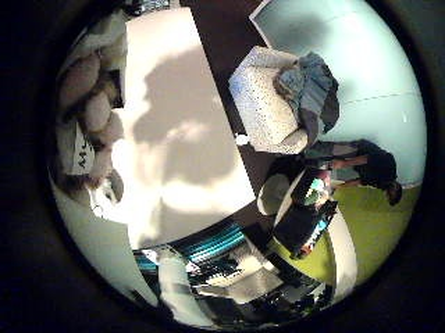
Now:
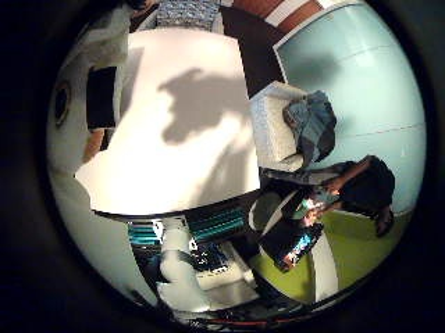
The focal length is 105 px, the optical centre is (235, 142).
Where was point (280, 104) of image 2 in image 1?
[268, 74]
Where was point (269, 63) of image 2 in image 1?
[247, 34]
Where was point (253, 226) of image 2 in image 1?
[265, 213]
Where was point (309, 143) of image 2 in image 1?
[311, 115]
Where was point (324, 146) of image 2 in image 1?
[328, 115]
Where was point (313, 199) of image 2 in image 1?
[324, 179]
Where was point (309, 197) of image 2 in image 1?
[319, 178]
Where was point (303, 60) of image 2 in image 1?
[285, 25]
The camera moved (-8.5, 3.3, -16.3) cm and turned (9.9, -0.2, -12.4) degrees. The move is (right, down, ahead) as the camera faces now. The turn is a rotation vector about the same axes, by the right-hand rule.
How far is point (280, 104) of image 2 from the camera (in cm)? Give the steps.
Match in image 1: (268, 74)
Lens distortion: too large to triangulate
Depth ≈ 100.5 cm
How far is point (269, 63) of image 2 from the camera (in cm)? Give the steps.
Match in image 1: (247, 34)
Lens distortion: too large to triangulate
Depth ≈ 177.2 cm
